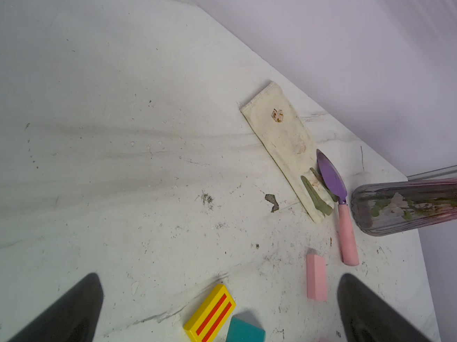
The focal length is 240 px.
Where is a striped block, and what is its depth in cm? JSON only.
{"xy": [211, 316], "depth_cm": 25.4}
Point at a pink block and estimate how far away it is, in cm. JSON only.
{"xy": [317, 285], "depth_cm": 35.9}
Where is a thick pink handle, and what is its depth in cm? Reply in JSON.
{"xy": [347, 240], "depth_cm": 42.7}
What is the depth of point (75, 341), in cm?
8.1
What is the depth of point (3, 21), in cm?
23.9
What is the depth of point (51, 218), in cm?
21.4
